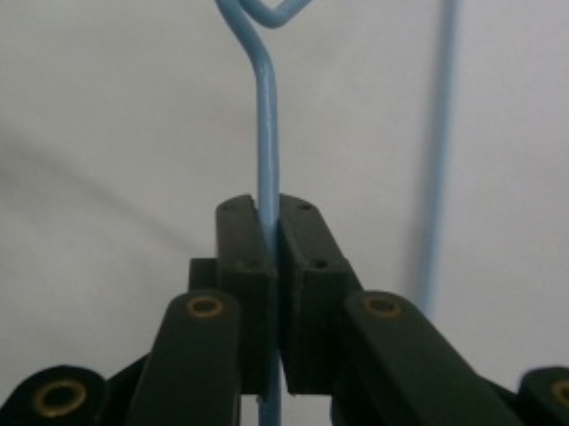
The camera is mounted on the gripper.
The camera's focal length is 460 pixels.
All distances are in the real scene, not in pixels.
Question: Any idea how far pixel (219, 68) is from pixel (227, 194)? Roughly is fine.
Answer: 0.06m

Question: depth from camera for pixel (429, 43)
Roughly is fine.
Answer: 0.22m

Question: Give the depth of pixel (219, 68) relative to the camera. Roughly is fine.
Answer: 0.20m

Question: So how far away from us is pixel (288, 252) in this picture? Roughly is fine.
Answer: 0.08m

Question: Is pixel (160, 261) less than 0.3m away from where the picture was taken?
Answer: yes

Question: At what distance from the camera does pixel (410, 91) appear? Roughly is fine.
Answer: 0.20m

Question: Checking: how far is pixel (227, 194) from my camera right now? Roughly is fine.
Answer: 0.18m

